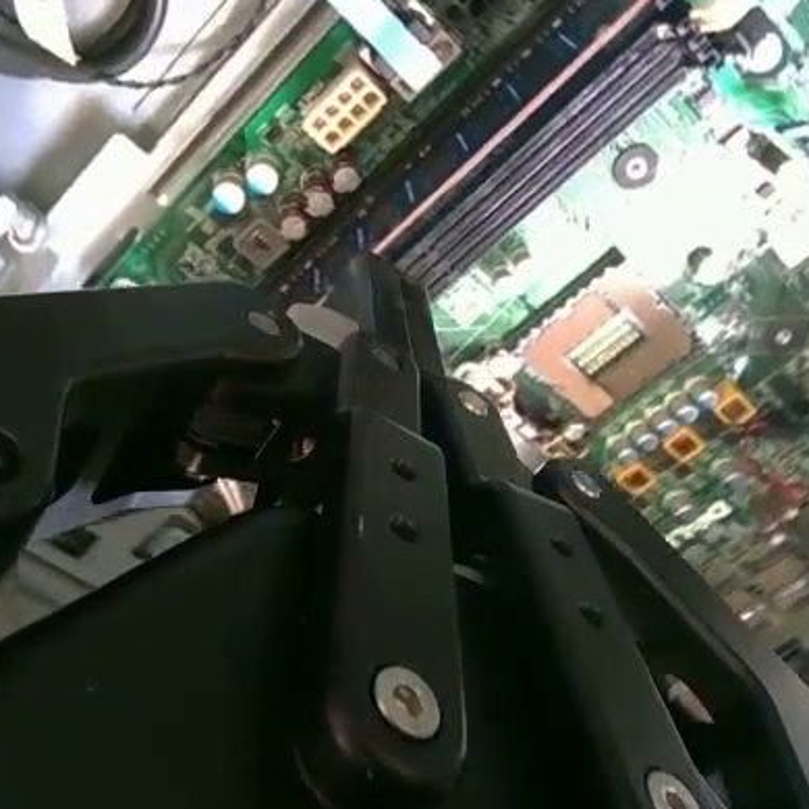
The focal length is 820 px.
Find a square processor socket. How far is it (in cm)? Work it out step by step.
Location: (615, 337)
Endpoints: (557, 388), (661, 302)
Size in pixels = √((661 − 557)² + (388 − 302)²) = 135 px
Real size ≈ 3.9 cm
Depth = focal length × real size ÷ size in pixels = 820 × 3.9 ÷ 135 = 23.7 cm
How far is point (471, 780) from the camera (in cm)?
6.4
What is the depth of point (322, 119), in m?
0.194
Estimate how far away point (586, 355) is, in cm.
24.1
